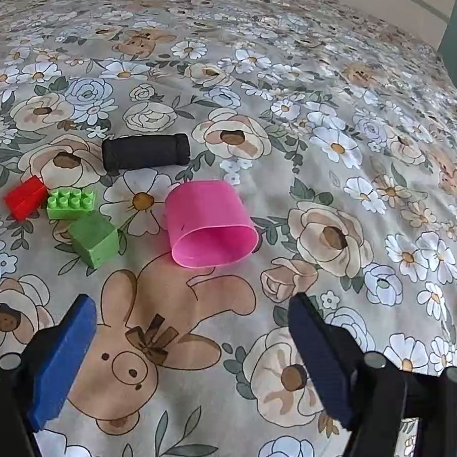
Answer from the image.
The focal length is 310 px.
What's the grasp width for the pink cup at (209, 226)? 0.062 m
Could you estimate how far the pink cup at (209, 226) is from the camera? 0.219 m
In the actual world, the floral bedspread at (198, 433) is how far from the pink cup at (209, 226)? 0.145 m
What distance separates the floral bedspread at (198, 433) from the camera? 0.169 m
